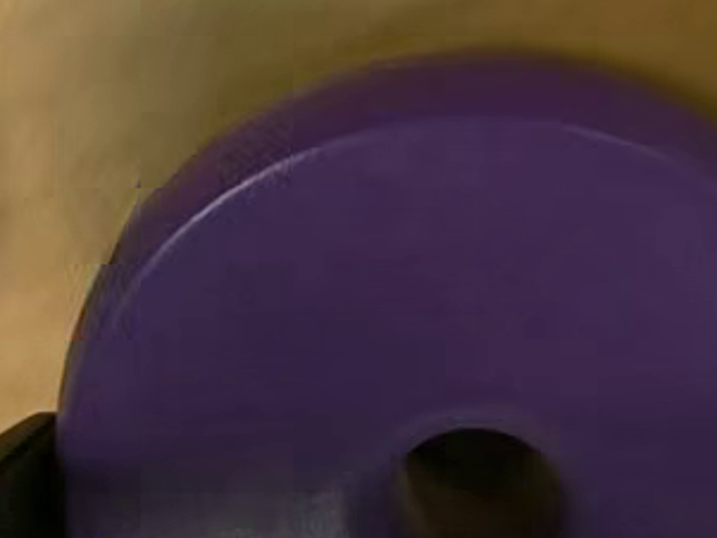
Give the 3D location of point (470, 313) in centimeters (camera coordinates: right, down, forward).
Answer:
(0.9, 0.4, 7.8)

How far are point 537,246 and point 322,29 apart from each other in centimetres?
3.5

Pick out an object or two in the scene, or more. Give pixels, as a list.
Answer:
- purple ring [468,267]

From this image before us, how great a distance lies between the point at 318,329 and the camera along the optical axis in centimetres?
7.9

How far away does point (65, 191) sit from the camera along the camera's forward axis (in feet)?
0.356

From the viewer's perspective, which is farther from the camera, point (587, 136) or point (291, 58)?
point (291, 58)

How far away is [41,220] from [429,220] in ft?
0.181

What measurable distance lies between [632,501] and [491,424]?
1.4 centimetres

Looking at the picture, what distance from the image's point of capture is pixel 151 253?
0.079 m

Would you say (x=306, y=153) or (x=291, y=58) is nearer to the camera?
(x=306, y=153)

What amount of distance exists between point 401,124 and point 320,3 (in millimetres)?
26

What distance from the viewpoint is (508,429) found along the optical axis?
82 millimetres

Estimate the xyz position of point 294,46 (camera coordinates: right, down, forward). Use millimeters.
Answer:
(-7, -23, 96)

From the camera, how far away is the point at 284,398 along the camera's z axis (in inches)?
3.23

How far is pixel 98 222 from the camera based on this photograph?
4.32 inches

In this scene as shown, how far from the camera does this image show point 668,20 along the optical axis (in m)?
0.088

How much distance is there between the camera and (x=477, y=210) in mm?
75
